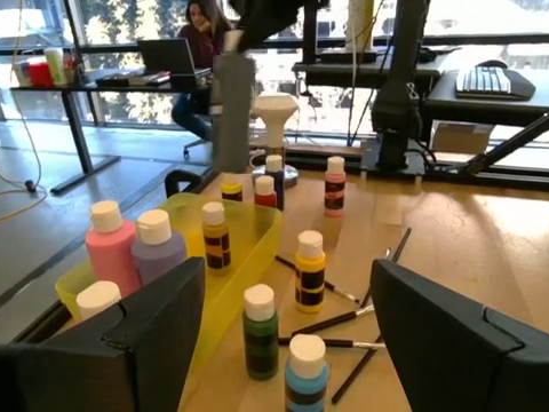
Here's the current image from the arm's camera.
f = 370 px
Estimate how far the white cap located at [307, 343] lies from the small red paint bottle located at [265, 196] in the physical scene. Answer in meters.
Approximately 0.304 meters.
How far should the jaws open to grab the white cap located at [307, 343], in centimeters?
Approximately 2.4 centimeters.
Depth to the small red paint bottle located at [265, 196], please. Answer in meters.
Approximately 0.558 meters.
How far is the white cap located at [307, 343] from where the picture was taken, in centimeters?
Approximately 28.1 centimeters.
